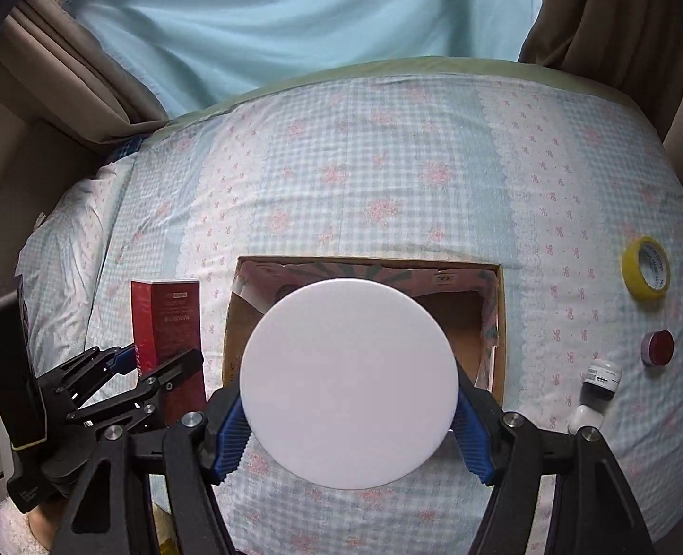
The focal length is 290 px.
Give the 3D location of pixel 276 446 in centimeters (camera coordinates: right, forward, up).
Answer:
(-2.0, 7.5, -5.0)

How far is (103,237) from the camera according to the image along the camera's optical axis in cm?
62.5

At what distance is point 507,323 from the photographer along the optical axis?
33.1cm

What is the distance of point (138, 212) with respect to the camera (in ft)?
2.034

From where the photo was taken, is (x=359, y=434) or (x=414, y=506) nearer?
(x=359, y=434)

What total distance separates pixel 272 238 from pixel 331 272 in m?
0.161

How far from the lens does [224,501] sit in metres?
0.351

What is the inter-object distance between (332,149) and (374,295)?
0.463 meters

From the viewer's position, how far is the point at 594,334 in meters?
0.282

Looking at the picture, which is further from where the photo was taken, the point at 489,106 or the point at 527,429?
the point at 489,106

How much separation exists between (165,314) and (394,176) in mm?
379

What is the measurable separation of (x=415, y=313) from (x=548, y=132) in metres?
0.531

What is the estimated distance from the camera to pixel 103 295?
58.8 centimetres

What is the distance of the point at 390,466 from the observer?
7.0 centimetres

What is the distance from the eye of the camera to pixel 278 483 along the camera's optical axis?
1.123 feet

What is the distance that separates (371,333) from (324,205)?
0.395 m

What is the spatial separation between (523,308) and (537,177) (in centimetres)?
21.4

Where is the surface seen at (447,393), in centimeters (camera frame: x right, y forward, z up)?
(3.0, 7.3, -3.2)

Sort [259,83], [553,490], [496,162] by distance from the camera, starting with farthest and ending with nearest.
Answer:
[259,83] > [496,162] > [553,490]

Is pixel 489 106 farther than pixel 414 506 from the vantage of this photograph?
Yes

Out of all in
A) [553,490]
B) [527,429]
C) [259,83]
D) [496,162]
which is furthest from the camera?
[259,83]

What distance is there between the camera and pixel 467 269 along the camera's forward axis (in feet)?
0.928

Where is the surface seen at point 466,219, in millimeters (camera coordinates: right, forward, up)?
(178, 380, 84)
